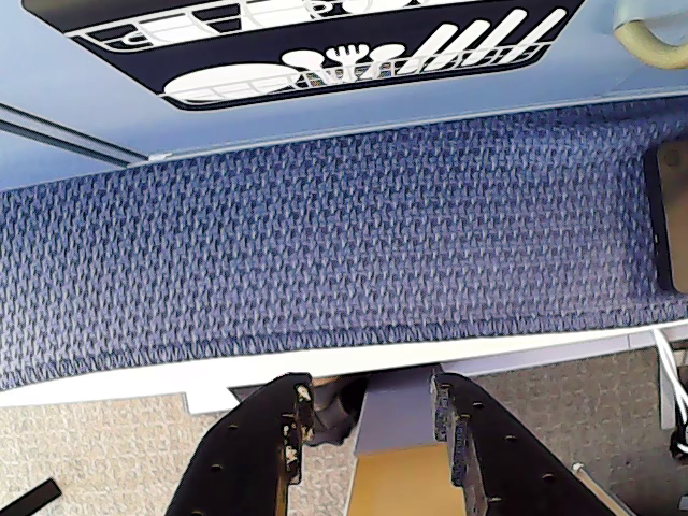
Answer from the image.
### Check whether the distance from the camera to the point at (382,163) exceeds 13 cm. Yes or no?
Yes.

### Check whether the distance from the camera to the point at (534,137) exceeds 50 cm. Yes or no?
No.

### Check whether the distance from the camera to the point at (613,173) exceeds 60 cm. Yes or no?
No.

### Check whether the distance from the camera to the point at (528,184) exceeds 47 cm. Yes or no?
No.

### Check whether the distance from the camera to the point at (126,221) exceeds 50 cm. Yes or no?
No.

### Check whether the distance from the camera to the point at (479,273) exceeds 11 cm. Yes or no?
Yes.

